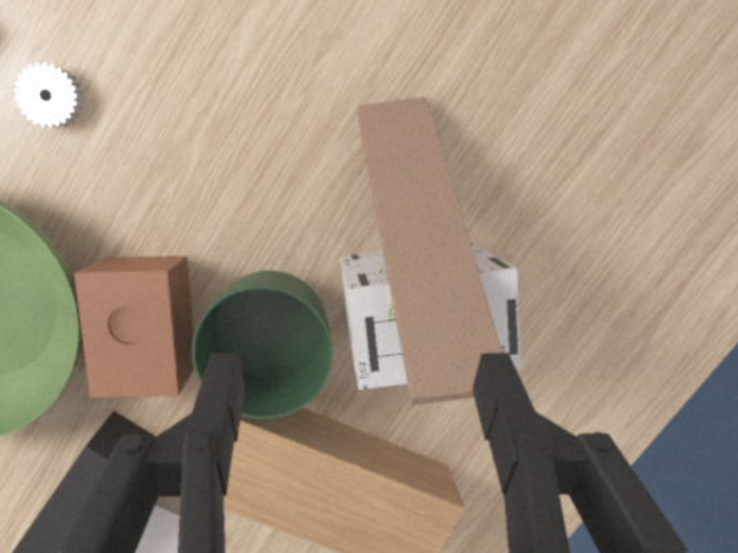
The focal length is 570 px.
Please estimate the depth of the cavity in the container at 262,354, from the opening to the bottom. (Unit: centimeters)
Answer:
5.9 centimetres
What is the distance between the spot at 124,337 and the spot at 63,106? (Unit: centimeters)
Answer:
15.6 centimetres
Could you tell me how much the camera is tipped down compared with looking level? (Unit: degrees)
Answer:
77 deg
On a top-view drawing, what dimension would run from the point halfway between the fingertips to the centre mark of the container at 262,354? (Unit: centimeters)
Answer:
8.1 centimetres
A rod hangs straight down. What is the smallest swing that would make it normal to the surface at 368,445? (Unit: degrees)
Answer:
90 deg
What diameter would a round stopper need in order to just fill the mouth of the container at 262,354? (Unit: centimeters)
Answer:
8.6 centimetres
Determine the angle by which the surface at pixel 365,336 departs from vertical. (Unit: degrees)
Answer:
90 deg
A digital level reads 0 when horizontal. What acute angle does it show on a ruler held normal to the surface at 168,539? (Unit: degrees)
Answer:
90 deg
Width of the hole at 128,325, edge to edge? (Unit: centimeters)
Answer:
2.6 centimetres
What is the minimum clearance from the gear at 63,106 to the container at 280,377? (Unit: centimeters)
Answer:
15.1 centimetres
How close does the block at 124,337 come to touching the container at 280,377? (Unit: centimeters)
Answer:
1.3 centimetres
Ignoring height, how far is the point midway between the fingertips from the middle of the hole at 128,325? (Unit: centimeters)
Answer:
14.2 centimetres
